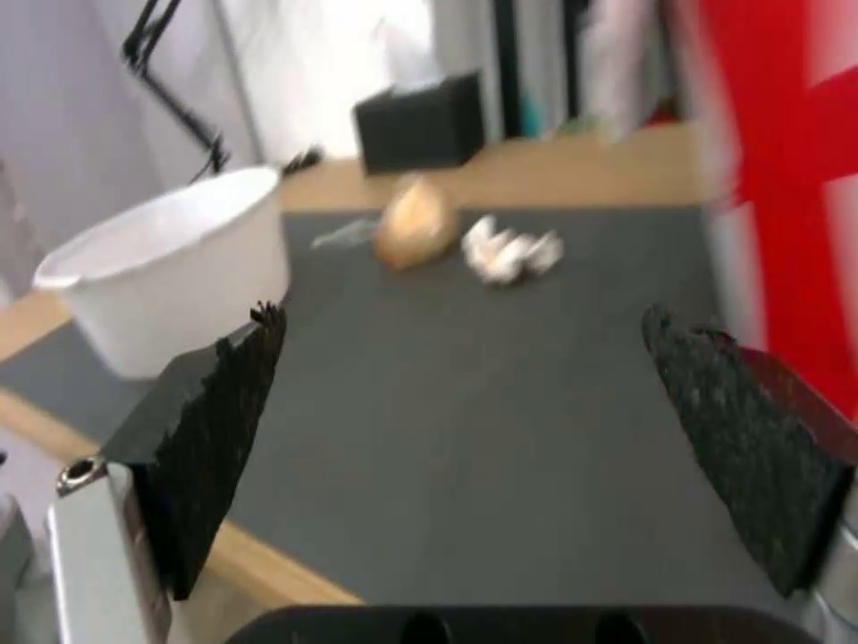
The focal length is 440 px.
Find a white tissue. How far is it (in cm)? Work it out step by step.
Pixel: (499, 258)
Edge pixels: (461, 241), (553, 265)
Apparent size = √((553 - 461)² + (265 - 241)²) = 95 px
Real size ≈ 8.8 cm
Distance = focal length × real size / apparent size = 440 × 8.8 / 95 = 40.8 cm
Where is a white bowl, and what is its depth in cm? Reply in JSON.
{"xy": [159, 280], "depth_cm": 35.4}
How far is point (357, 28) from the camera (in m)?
0.848
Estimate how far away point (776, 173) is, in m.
0.146
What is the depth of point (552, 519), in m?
0.228
